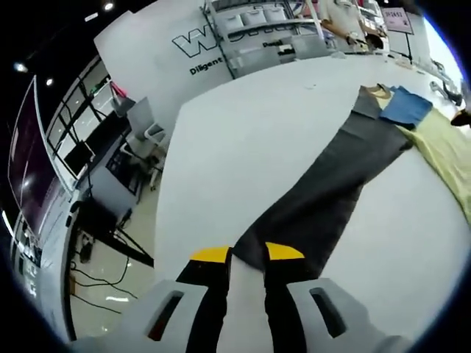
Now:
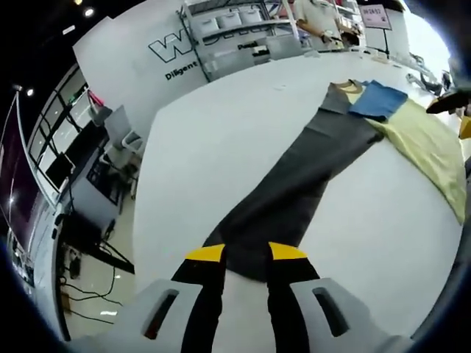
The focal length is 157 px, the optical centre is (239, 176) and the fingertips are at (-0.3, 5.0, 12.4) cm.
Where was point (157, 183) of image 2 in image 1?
[181, 178]
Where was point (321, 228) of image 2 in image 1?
[355, 232]
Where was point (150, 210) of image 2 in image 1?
[174, 206]
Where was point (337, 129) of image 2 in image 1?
[370, 133]
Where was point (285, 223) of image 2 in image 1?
[322, 226]
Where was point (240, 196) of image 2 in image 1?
[276, 195]
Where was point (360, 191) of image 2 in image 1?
[391, 198]
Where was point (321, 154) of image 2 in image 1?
[357, 157]
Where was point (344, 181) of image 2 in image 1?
[378, 186]
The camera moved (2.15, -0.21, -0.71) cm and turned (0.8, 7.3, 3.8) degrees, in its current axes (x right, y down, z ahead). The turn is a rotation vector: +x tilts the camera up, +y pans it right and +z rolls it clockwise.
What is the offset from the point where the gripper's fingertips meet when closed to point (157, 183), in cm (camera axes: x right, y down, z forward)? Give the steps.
Same point in image 1: (181, 178)
Lens distortion: small
With the camera's turn undone = (181, 178) rotated by (-0.8, -7.3, -3.8) degrees = (157, 185)
Parallax in y = 185 - 183 = 2 px, too small to triangulate
Depth: about 28.2 cm
Right of the camera: about -16.4 cm
Down from the camera: about 1.5 cm
Offset = (right, down, depth) - fingertips = (-16.4, 1.5, 28.2) - (-0.3, 5.0, 12.4) = (-16.1, -3.5, 15.8) cm
Is that point where the fingertips would close? no
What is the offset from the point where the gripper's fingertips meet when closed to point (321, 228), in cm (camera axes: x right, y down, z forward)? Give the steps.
Same point in image 1: (355, 232)
Lens distortion: too large to triangulate
Depth: about 13.9 cm
Right of the camera: about 8.4 cm
Down from the camera: about 5.4 cm
Offset = (right, down, depth) - fingertips = (8.4, 5.4, 13.9) - (-0.3, 5.0, 12.4) = (8.7, 0.4, 1.5) cm
Is that point where the fingertips would close? no
